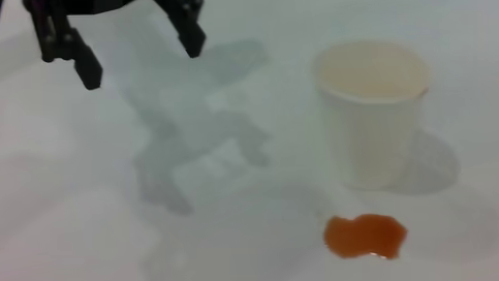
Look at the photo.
What is the real-world size of the cup at its longest in inches?
3.9 inches
Tell me the width of the cup in the real world. Answer in inches.
2.4 inches
From this vantage point, how far off is the cup in inches?
16.3 inches
